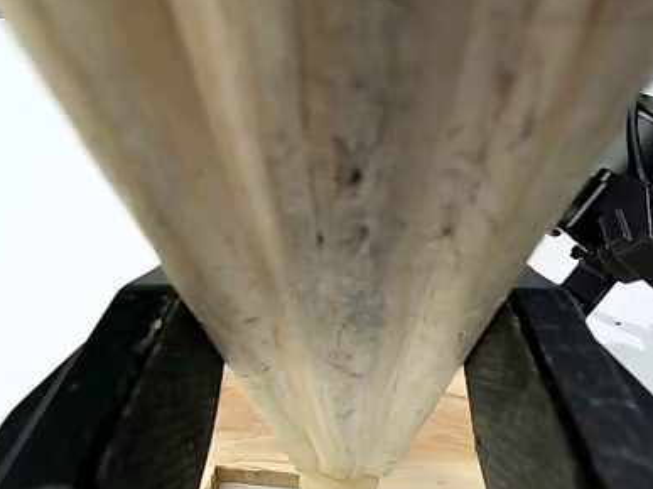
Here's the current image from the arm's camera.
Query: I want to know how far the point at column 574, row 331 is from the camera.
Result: Approx. 6.3 cm
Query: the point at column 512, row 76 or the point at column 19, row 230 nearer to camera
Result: The point at column 512, row 76
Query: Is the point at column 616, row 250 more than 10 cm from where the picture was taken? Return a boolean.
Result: True
